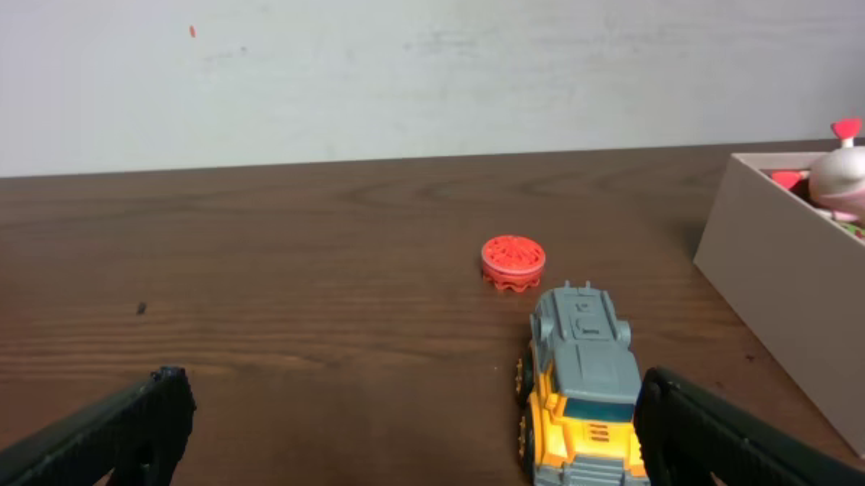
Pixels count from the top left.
Which object has less sideways clearance from the picture's right border, the truck at (577, 372) or the pink toy at (838, 169)?
The pink toy
Suppose the photo fades out column by column, beginning on the right. Is the truck at (577, 372) gone before the middle of the picture?
Yes
